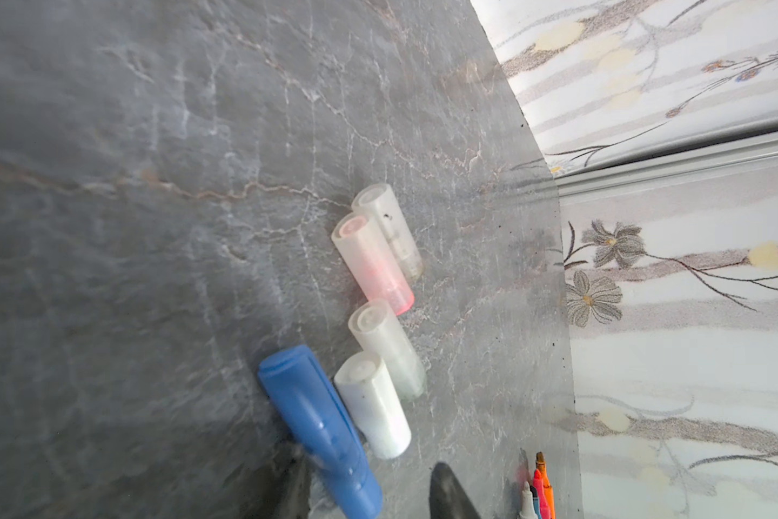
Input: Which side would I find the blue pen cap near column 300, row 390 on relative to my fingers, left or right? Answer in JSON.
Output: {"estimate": "left"}
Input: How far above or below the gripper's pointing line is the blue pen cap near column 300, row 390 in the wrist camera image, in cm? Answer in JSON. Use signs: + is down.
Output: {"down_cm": -2.4}
